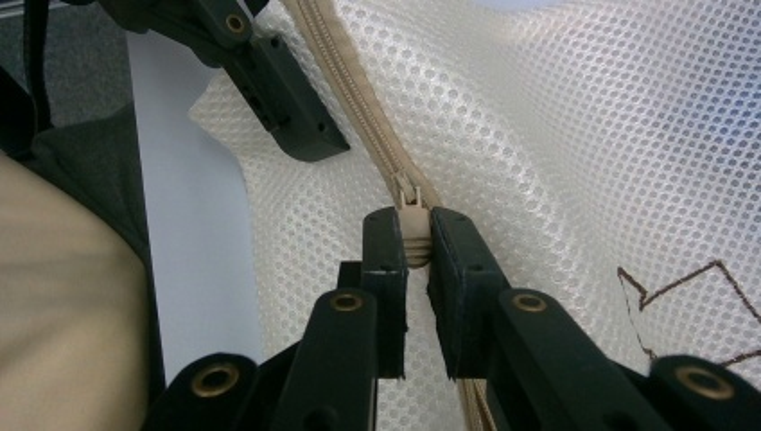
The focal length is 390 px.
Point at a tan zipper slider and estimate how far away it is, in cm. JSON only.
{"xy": [413, 212], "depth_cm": 9.5}
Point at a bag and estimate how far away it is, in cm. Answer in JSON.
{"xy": [569, 112], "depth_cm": 17.1}
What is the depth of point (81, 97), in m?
0.86
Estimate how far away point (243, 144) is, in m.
0.16
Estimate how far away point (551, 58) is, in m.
0.18
